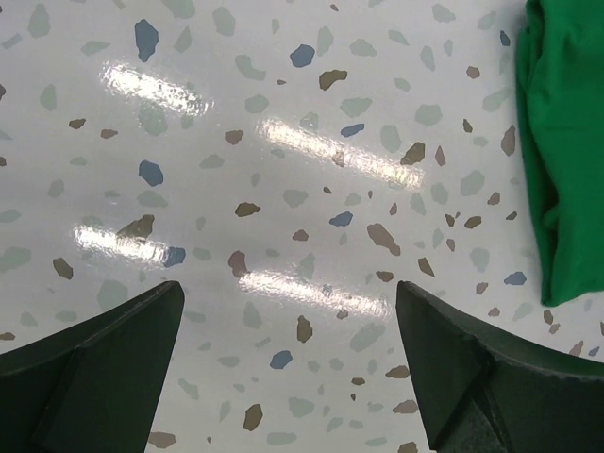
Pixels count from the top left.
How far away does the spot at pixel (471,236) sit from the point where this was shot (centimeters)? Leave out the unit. 26.5
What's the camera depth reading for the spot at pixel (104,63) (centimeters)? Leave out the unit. 20.1
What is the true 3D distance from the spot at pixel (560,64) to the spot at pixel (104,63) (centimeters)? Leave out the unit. 28.4
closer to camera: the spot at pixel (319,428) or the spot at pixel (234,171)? spot at pixel (234,171)
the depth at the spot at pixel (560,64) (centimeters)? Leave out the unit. 24.2
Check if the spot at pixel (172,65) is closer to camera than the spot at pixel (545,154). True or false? true
